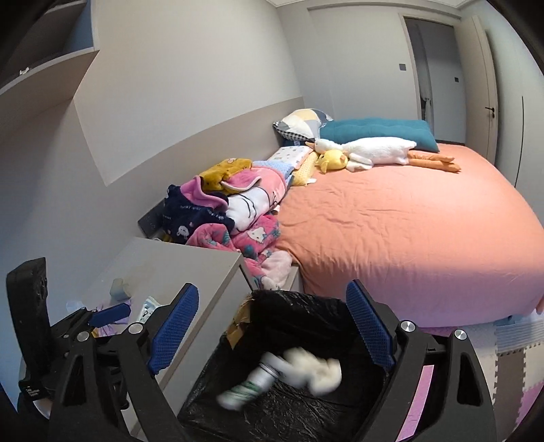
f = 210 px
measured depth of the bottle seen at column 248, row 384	14.1 in
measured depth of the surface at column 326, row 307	15.6 in
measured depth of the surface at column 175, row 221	26.6 in
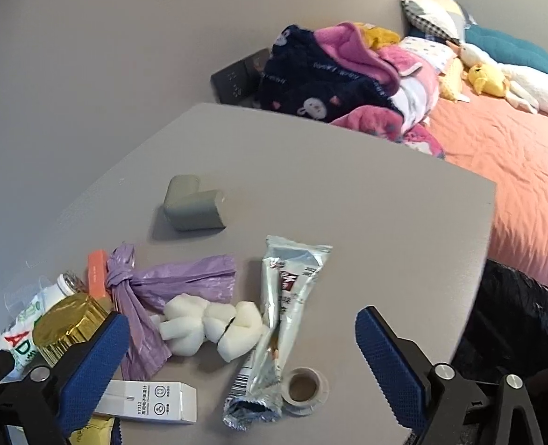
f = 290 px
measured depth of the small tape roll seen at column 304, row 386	5.7 in
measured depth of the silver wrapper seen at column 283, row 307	7.3 in
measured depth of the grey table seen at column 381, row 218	9.7 in
